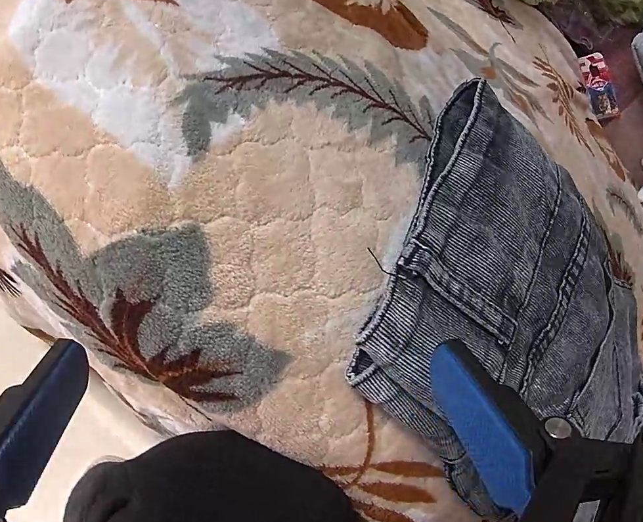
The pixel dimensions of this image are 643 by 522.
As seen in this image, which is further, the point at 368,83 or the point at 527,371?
the point at 368,83

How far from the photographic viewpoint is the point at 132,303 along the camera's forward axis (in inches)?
5.64

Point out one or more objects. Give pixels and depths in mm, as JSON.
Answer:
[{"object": "leaf-patterned blanket", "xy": [141, 143], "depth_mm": 143}]

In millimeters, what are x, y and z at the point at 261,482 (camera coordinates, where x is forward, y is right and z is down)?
(163, -24, 102)

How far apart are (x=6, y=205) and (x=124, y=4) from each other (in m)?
0.112

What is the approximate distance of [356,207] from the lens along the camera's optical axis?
0.183 meters

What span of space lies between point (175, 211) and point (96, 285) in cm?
4.4

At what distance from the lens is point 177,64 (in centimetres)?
15.5

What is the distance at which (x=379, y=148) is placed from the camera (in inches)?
7.85

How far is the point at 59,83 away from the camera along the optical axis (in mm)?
132

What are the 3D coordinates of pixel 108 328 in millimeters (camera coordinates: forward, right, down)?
(151, -88, 30)

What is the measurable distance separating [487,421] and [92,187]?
0.504 feet

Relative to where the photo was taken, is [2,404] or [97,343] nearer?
[2,404]

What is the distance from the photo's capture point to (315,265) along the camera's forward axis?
0.168 m

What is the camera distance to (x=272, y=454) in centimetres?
17.6

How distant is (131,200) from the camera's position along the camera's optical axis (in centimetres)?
14.1

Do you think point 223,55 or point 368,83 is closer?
point 223,55

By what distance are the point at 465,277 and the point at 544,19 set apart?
1.976 feet
